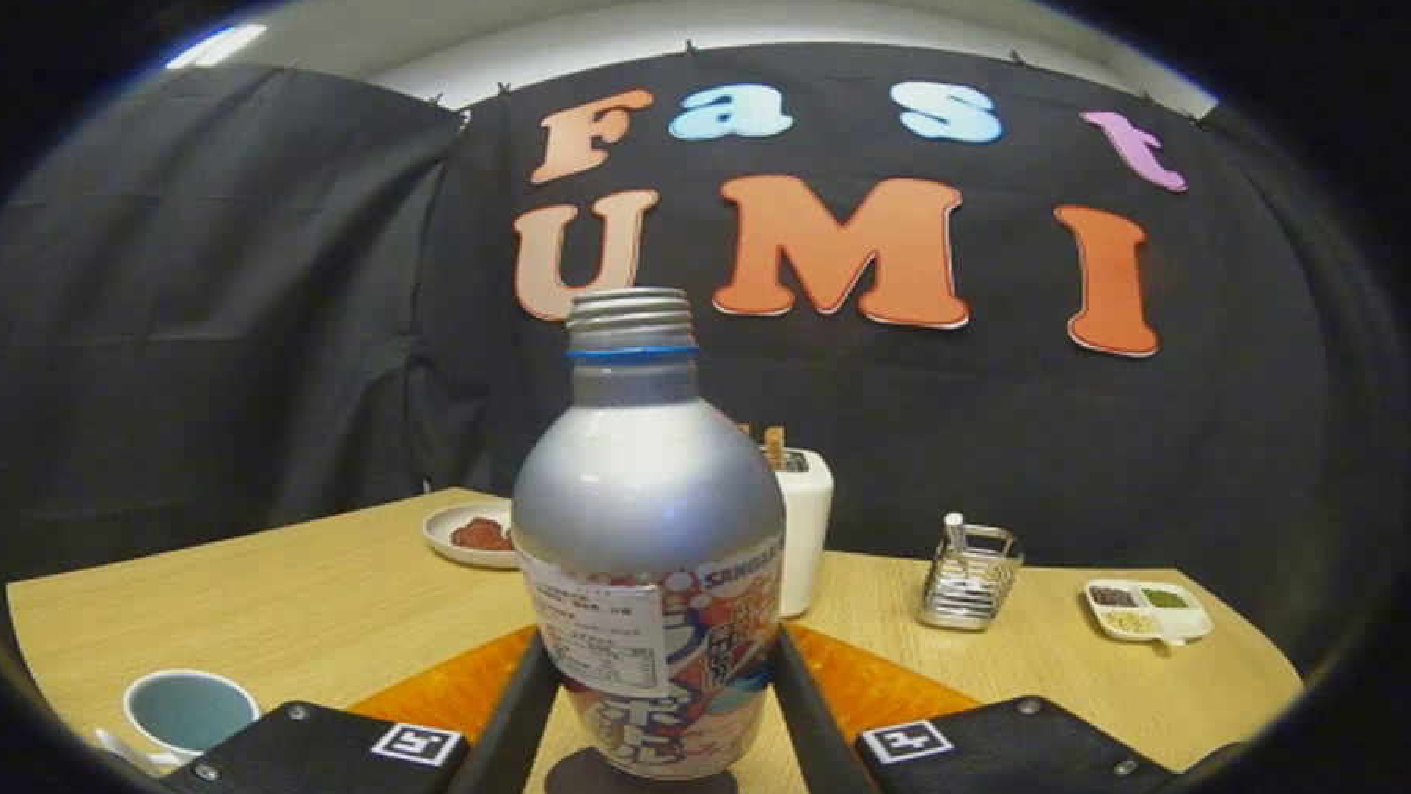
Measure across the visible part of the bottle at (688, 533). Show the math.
Real size ≈ 6.0 cm
Opposite edges: (513, 533), (783, 533)
Apparent size = 783 - 513 = 270 px
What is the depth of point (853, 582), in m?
0.550
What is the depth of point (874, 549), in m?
0.717
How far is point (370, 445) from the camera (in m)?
0.913
